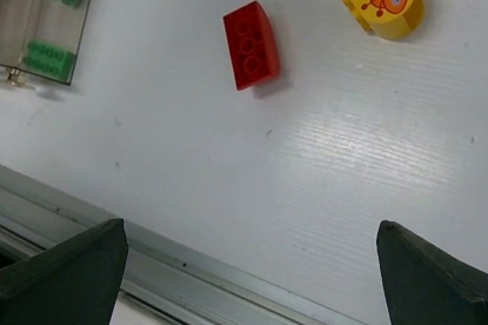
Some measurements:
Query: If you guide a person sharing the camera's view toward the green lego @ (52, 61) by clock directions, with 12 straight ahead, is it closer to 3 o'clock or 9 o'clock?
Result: 9 o'clock
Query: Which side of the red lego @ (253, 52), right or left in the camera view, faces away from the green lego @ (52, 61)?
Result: right
